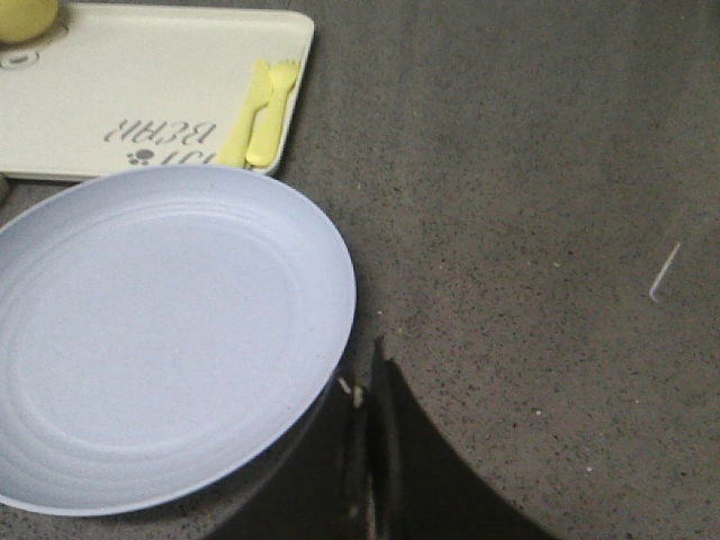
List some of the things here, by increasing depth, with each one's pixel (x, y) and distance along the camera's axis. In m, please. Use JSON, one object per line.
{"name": "yellow toy knife", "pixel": [233, 151], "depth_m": 0.427}
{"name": "cream plastic tray", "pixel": [111, 88], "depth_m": 0.490}

